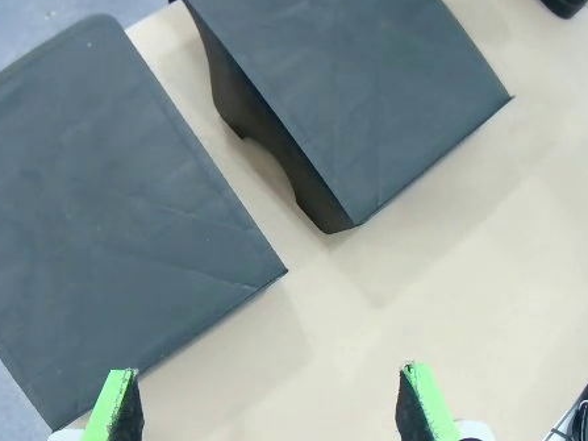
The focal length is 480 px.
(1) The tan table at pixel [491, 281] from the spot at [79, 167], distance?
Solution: ~0.370 m.
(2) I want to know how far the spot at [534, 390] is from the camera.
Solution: ~0.397 m.
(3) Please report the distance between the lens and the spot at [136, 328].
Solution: ~0.314 m.
